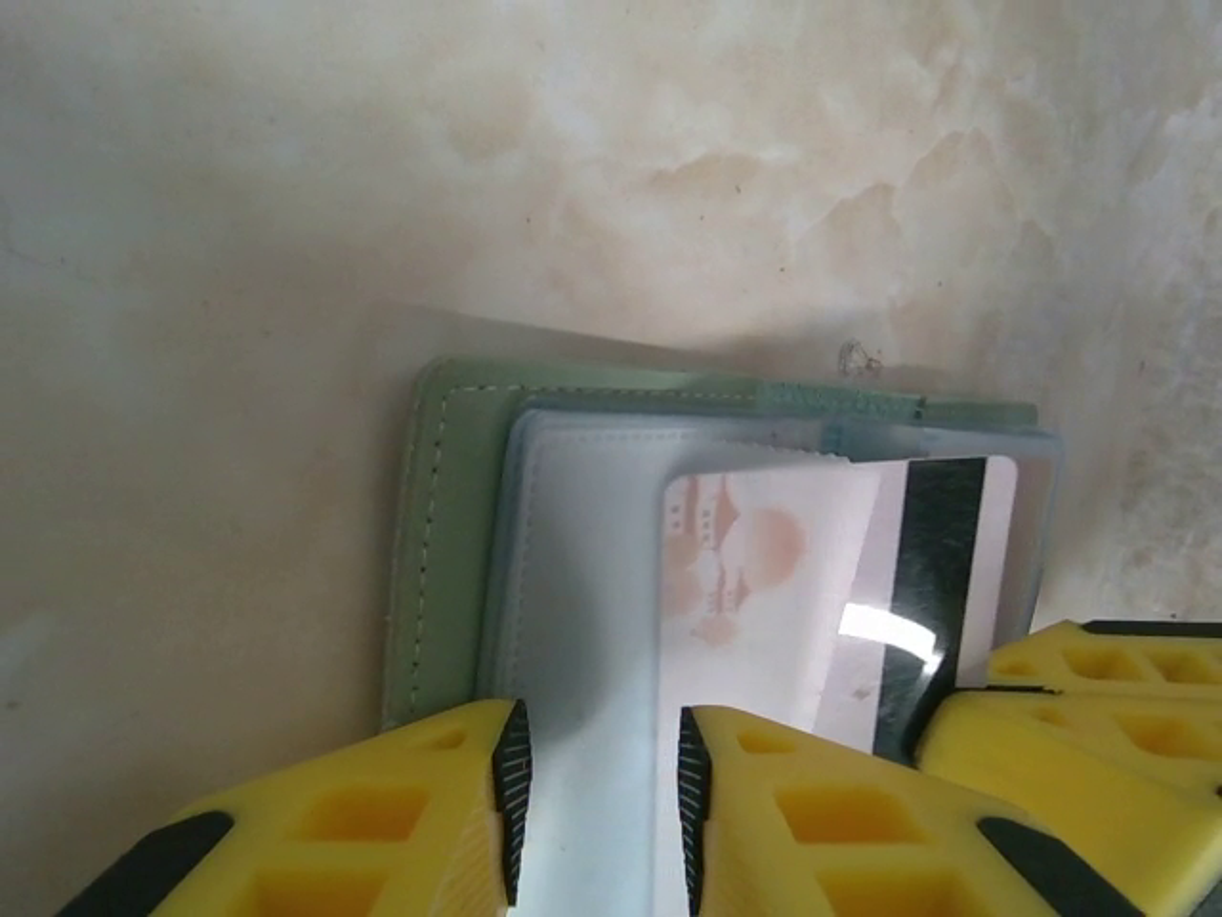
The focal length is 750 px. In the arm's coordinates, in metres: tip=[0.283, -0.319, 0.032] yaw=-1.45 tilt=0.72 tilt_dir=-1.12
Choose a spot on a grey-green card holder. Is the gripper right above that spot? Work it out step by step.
Grey-green card holder: pixel (449, 545)
Where the gripper would land: (566, 711)
Gap right in the picture ≈ -0.012 m
Gap up in the picture ≈ 0.025 m
Picture right, in the arm's axes = (cos(yaw), sin(yaw)) = (cos(-1.45), sin(-1.45)) = (0.121, -0.993)
Picture up, in the arm's axes = (-sin(yaw), cos(yaw)) = (0.993, 0.121)
Move = gap right × picture right + gap up × picture up = -0.012 × (0.121, -0.993) + 0.025 × (0.993, 0.121) = (0.023, 0.015) m
Target = tip + move = (0.283, -0.319) + (0.023, 0.015) = (0.306, -0.304) m
Distance to move = √(0.023² + 0.015²) = 0.027 m
Lined up (within 0.02 m)? 0.027 ≥ 0.02, so no
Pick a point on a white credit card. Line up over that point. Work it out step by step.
White credit card: pixel (802, 575)
Where the gripper would land: (566, 711)
Gap right in the picture ≈ 0.039 m
Gap up in the picture ≈ 0.012 m
Picture right, in the arm's axes = (cos(yaw), sin(yaw)) = (cos(-1.45), sin(-1.45)) = (0.121, -0.993)
Picture up, in the arm's axes = (-sin(yaw), cos(yaw)) = (0.993, 0.121)
Move = gap right × picture right + gap up × picture up = 0.039 × (0.121, -0.993) + 0.012 × (0.993, 0.121) = (0.017, -0.037) m
Target = tip + move = (0.283, -0.319) + (0.017, -0.037) = (0.300, -0.356) m
Distance to move = √(0.017² + (-0.037)²) = 0.041 m
Lined up to begin with (within 0.02 m)? 0.041 ≥ 0.02, so no
